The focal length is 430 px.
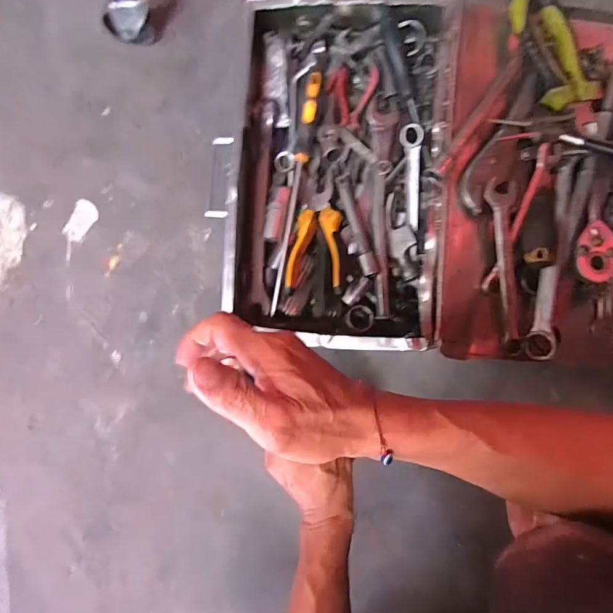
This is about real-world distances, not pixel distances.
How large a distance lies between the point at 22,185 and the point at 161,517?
21.10 inches

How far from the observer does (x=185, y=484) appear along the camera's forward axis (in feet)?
2.027

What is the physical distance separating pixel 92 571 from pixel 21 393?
27.9cm

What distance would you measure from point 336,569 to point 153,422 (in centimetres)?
35.7

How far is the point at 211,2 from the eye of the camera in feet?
1.986

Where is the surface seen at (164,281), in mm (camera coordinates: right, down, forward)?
(-203, -37, 629)

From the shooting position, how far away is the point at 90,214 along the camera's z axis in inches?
25.74

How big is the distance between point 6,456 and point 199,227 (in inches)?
18.07

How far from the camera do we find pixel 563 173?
1.459 feet

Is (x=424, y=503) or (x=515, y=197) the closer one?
(x=515, y=197)

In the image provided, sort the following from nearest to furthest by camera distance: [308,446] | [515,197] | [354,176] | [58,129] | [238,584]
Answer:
[308,446] → [515,197] → [354,176] → [238,584] → [58,129]

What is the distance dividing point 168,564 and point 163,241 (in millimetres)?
455

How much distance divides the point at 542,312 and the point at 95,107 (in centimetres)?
68.2

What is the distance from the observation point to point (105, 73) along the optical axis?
25.37 inches

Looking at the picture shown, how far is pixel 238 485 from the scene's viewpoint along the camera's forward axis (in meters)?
0.610

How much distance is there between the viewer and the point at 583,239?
44.0 centimetres

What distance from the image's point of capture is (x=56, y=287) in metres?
0.666

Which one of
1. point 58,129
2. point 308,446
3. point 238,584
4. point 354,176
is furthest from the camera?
point 58,129

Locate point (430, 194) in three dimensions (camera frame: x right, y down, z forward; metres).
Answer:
(0.135, -0.122, 0.448)

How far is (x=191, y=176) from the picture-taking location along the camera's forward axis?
61.3cm

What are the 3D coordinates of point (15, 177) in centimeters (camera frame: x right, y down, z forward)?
(-44.3, -19.9, 67.3)

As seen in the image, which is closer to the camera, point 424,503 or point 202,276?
point 424,503

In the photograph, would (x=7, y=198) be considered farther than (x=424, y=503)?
Yes
